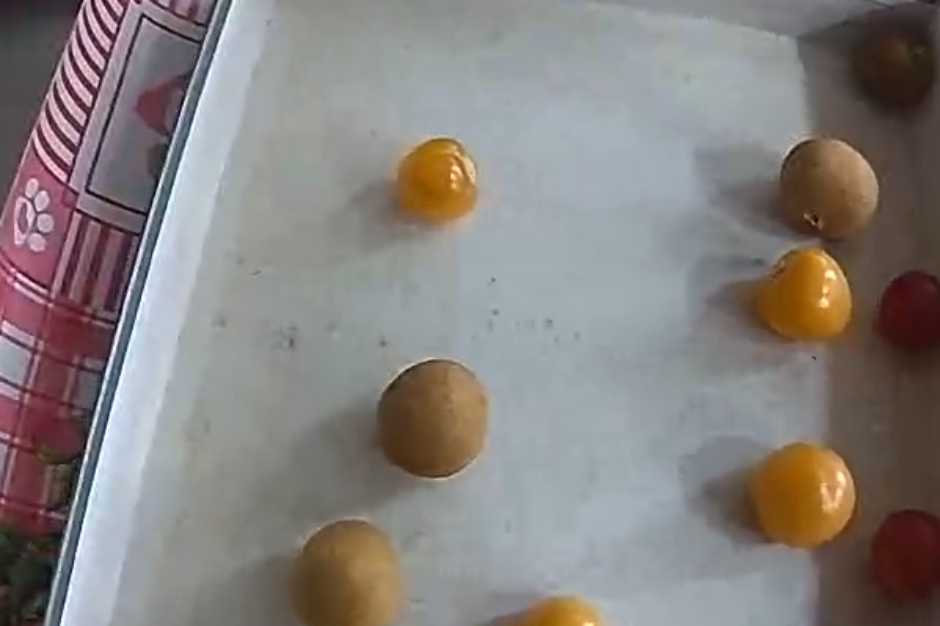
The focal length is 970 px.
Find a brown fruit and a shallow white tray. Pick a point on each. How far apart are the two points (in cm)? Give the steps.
Brown fruit: pixel (435, 408), depth ≈ 21.3 cm
Shallow white tray: pixel (626, 76), depth ≈ 25.8 cm
Difference in the image plane ≈ 11.7 cm
Depth difference = 25.8 − 21.3 = 4.5 cm
Total distance = √(difference in the image plane² + depth difference²) = √(11.7² + 4.5²) = 12.5 cm
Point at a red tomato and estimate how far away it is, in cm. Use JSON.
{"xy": [915, 551], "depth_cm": 19.8}
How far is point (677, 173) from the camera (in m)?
0.247
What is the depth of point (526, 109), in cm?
25.9
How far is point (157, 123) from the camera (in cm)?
26.7
